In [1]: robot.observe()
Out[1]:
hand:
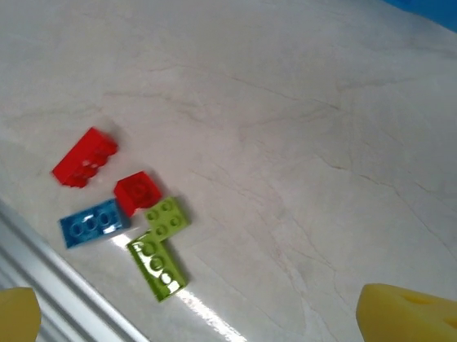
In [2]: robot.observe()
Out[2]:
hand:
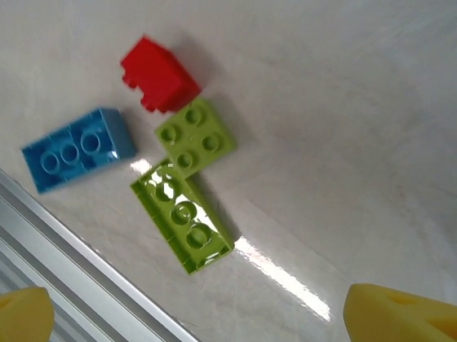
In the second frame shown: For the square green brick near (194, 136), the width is 3.4 cm.
